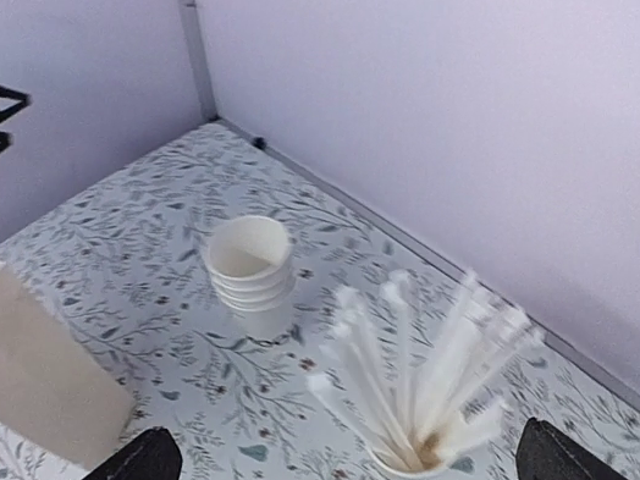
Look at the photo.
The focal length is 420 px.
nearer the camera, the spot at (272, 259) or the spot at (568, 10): The spot at (568, 10)
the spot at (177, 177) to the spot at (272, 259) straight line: 16 in
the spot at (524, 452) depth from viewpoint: 3 in
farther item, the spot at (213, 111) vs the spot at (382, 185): The spot at (213, 111)
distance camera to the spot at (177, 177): 31 in
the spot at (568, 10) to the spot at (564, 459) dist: 15 in
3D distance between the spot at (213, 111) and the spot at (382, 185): 21 in
